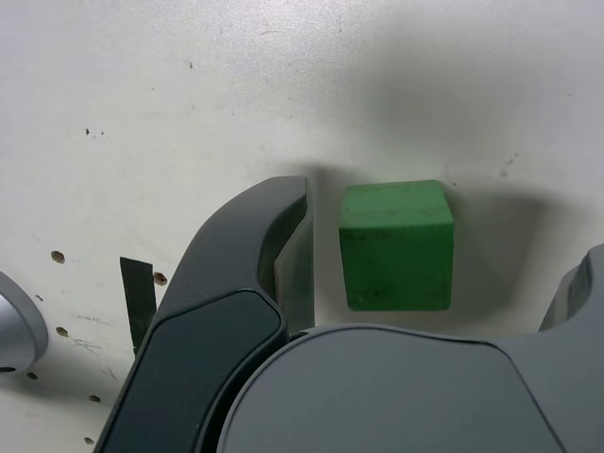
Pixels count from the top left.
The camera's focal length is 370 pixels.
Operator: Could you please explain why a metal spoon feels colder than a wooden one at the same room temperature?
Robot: Metal conducts heat away from your hand faster than wood does.
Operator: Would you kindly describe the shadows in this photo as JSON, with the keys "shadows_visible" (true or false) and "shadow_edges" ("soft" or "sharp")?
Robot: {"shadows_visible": true, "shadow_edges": "soft"}
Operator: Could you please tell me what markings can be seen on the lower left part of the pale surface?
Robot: Small dark brownish holes and scuffs
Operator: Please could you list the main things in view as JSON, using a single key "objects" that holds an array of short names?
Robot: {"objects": ["green block", "grey gripper", "black strip", "silver rounded object", "pale surface"]}
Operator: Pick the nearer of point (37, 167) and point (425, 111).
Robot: Point (425, 111)
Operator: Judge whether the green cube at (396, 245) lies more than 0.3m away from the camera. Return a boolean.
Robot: False
